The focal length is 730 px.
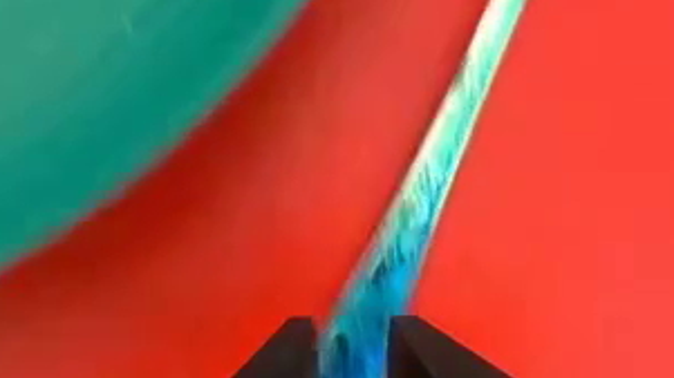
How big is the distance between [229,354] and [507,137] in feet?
0.23

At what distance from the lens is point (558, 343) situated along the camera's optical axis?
0.14 meters

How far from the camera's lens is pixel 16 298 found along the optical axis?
134 mm

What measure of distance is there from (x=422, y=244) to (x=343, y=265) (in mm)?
15

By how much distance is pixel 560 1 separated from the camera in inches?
5.94

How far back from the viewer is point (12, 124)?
0.425 feet

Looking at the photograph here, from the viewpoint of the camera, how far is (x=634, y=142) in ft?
0.49

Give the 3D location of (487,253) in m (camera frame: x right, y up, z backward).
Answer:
(0.029, -0.013, -0.144)

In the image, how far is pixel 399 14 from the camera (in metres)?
0.15

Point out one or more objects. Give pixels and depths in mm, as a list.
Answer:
- light blue-handled utensil (457, 106): 141 mm

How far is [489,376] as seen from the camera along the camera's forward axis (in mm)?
83

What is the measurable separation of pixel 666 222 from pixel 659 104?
24 millimetres

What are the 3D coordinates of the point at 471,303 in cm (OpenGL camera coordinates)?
(2.6, -2.2, -14.2)

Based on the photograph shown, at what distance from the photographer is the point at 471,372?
84mm

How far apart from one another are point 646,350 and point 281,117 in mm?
85
